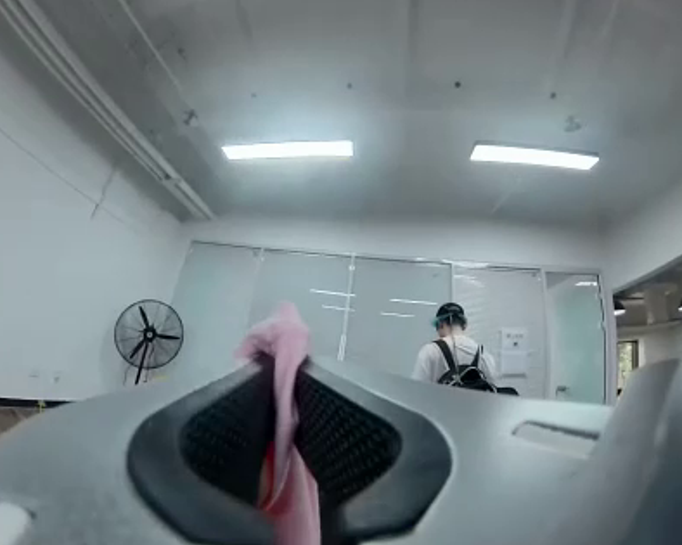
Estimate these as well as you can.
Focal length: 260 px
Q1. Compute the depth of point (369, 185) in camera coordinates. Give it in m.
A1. 3.69

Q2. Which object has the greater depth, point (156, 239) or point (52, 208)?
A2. point (156, 239)

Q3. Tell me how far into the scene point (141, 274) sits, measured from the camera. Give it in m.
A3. 2.85

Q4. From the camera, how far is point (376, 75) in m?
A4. 2.38

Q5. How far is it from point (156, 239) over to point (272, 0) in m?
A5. 3.31

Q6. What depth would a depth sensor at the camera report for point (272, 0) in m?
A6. 1.59

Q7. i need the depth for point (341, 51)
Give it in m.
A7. 2.14

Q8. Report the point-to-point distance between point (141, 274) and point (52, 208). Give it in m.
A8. 1.46

